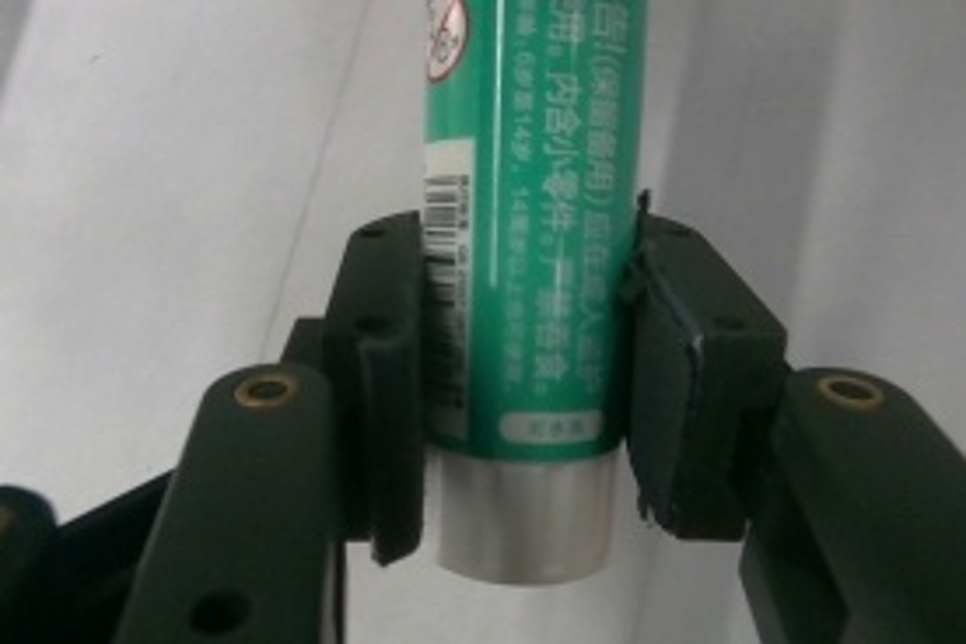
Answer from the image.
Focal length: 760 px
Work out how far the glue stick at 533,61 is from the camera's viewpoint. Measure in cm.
7.8 cm
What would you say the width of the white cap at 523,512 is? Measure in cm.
1.4 cm
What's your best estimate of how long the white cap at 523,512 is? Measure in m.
0.020 m
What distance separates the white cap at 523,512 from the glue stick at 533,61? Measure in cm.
4.9 cm
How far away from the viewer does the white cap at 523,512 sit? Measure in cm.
8.6 cm
